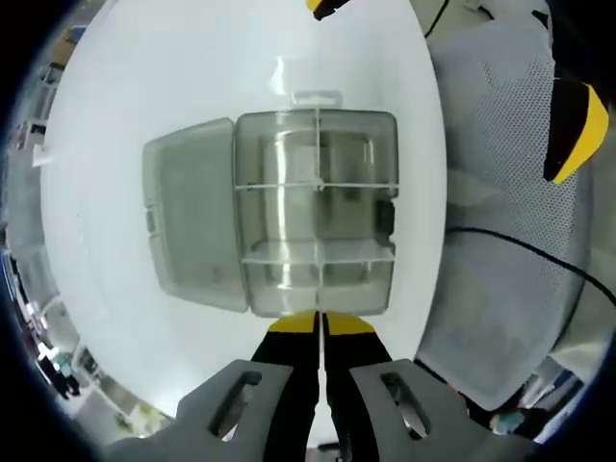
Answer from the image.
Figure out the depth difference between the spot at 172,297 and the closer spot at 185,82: 5 centimeters.
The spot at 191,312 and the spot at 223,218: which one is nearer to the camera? The spot at 223,218.
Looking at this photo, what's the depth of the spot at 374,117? 13 centimeters.
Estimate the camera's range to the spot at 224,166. 16 centimeters.
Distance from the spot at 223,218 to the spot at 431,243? 21 centimeters.
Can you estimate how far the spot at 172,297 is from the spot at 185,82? 27 centimeters.
